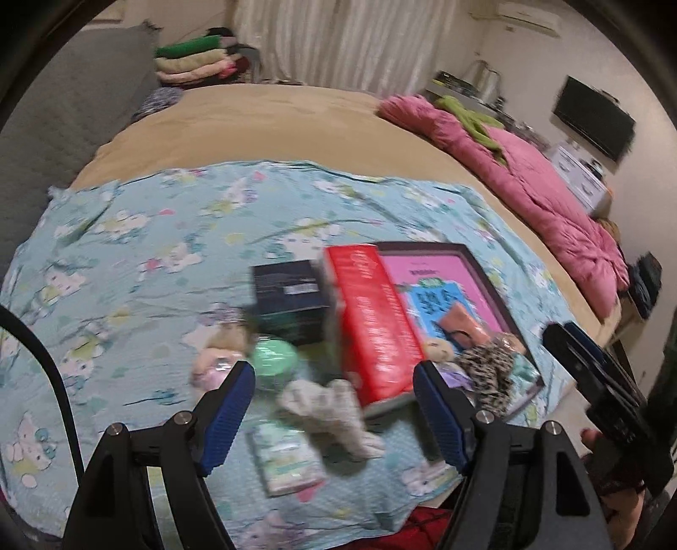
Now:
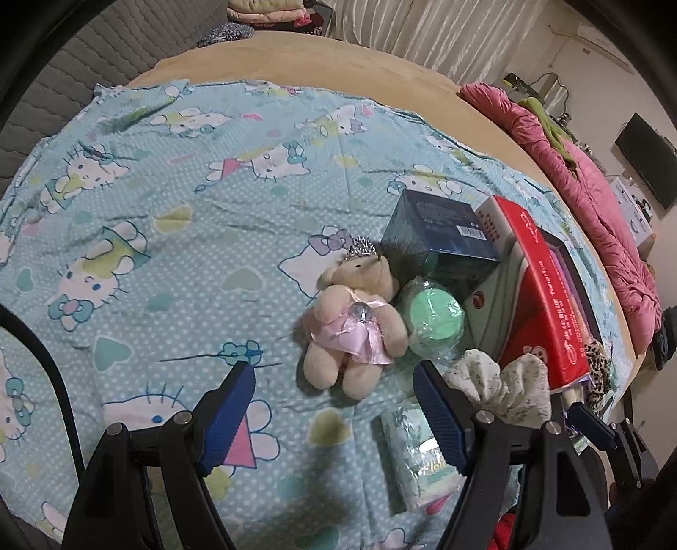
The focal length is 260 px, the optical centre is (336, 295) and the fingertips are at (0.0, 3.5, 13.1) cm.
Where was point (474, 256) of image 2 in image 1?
[297, 310]
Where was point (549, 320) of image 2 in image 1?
[360, 349]
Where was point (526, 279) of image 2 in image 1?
[344, 317]
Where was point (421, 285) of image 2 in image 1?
[258, 339]
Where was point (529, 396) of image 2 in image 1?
[335, 412]
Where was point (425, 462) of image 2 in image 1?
[273, 459]
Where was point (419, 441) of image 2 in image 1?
[269, 444]
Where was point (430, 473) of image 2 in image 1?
[278, 467]
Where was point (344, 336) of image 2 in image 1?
[210, 381]
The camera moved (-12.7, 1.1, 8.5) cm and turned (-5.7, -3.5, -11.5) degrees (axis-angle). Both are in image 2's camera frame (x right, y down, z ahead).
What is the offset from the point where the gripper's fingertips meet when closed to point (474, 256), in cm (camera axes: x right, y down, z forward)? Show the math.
In image 1: (297, 310)
Lens distortion: too large to triangulate
Depth by eye ≈ 17.5 cm
Right of the camera ≈ 10.4 cm
Down from the camera ≈ -3.0 cm
From the fingertips = (right, down, depth) - fingertips = (10.4, -3.0, 17.5) - (0.0, 3.5, 13.1) = (10.4, -6.5, 4.4) cm
Would closing now pinch that exact spot? no
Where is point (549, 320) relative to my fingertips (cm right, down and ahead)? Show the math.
In image 1: (360, 349)
Lens distortion: too large to triangulate
Depth by eye ≈ 14.0 cm
Right of the camera ≈ 15.4 cm
Down from the camera ≈ 1.8 cm
From the fingertips = (right, down, depth) - fingertips = (15.4, 1.8, 14.0) - (0.0, 3.5, 13.1) = (15.4, -1.7, 0.9) cm
Would closing now pinch that exact spot? no
